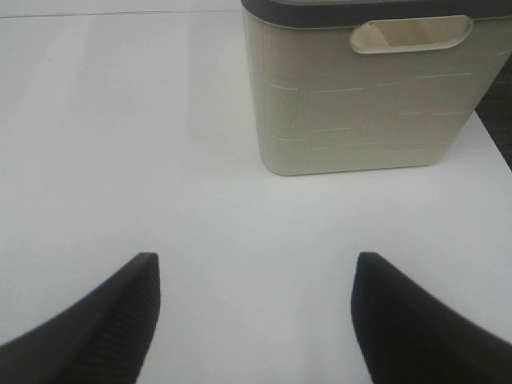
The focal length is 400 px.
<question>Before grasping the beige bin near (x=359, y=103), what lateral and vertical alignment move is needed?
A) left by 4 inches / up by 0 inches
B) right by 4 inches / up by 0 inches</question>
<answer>B</answer>
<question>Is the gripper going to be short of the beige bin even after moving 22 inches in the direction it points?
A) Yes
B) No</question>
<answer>B</answer>
